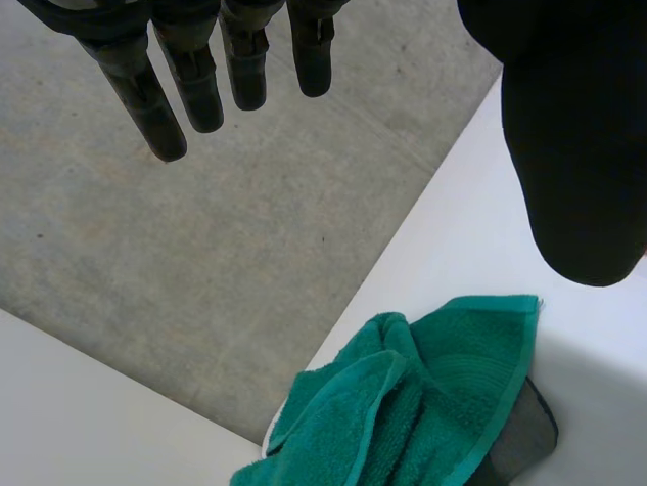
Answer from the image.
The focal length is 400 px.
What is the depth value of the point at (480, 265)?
40.7 cm
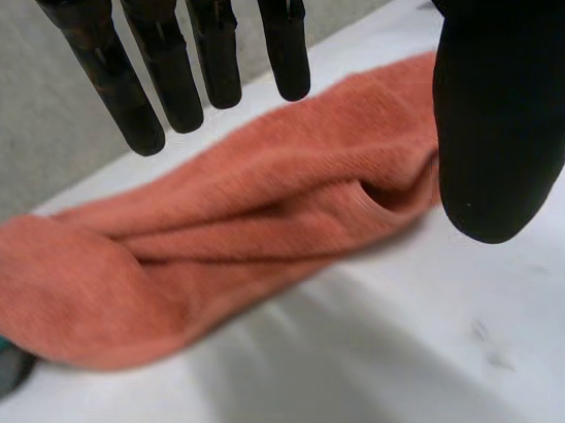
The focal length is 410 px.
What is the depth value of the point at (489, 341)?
18.3 cm
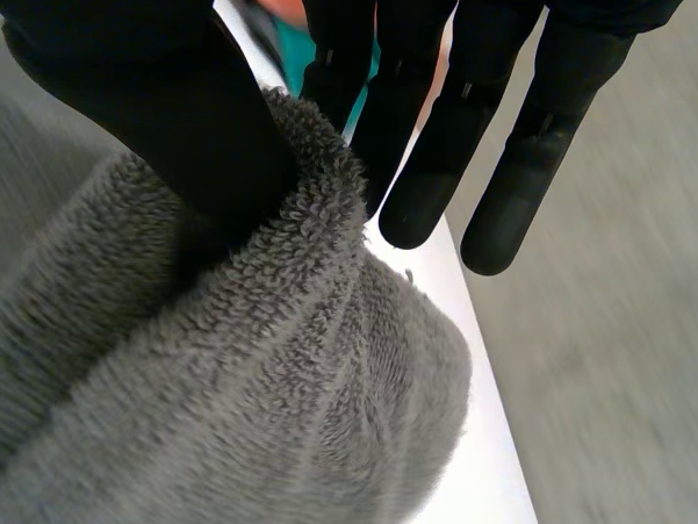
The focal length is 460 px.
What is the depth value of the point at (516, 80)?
78.6 cm
